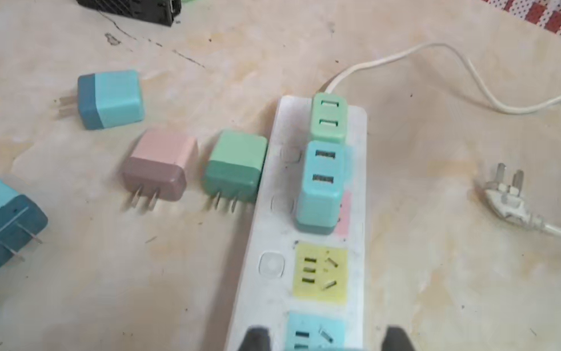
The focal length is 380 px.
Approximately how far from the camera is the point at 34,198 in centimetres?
30.9

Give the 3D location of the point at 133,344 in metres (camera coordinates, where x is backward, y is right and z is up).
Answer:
(-0.258, -0.086, -0.094)

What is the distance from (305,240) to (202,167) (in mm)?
113

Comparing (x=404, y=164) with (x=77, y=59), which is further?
(x=77, y=59)

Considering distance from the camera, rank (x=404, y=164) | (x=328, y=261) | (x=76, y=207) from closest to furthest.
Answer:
(x=328, y=261) < (x=76, y=207) < (x=404, y=164)

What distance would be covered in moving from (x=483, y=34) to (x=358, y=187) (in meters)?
0.31

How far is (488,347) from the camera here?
258 mm

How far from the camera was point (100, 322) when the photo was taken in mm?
265

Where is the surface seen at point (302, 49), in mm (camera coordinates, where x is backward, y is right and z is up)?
(-414, 26, 131)

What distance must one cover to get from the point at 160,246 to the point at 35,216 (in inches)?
3.27

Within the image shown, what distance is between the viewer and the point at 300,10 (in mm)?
451

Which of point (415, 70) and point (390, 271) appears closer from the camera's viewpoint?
point (390, 271)

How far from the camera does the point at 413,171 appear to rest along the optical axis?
0.33m

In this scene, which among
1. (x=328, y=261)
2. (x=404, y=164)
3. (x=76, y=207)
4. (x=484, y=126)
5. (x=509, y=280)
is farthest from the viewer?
(x=484, y=126)

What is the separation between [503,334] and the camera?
0.858 feet

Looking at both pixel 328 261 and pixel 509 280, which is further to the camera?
pixel 509 280

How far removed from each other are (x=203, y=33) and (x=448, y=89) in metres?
0.27

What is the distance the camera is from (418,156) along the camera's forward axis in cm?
33.9

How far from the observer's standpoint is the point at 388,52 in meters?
0.42

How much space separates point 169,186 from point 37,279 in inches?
3.76

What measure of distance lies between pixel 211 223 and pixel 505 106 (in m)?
0.31

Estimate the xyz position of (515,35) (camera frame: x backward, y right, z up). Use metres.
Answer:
(-0.448, 0.302, 0.168)

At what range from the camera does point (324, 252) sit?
25.8 centimetres
